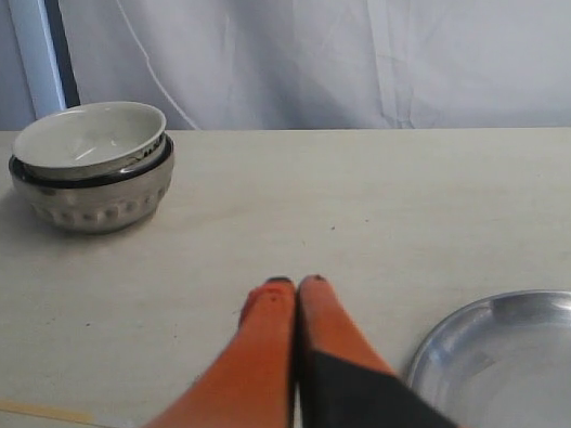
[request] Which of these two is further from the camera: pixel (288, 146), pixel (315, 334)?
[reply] pixel (288, 146)
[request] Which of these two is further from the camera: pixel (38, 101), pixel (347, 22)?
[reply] pixel (38, 101)
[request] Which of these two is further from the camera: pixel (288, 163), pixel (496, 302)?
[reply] pixel (288, 163)
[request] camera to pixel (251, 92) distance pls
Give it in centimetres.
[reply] 72.2
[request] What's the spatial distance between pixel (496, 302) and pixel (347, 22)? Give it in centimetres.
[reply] 42.2
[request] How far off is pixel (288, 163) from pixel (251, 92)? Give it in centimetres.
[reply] 16.5
